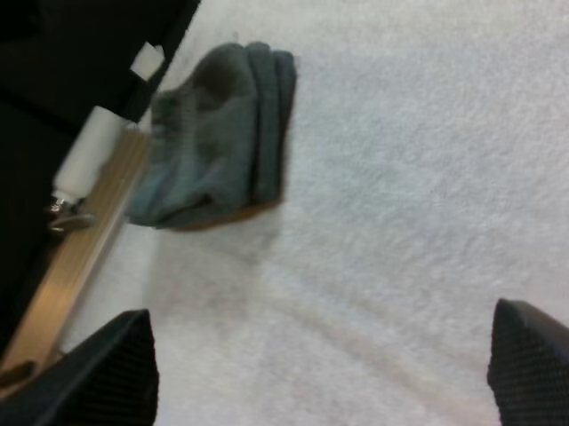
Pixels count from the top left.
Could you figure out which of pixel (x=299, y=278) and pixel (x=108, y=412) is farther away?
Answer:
pixel (x=299, y=278)
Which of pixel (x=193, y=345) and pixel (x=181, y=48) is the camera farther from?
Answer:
pixel (x=181, y=48)
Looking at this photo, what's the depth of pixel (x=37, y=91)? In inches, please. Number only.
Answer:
29.5
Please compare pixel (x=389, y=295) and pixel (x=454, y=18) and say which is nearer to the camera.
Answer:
pixel (x=389, y=295)
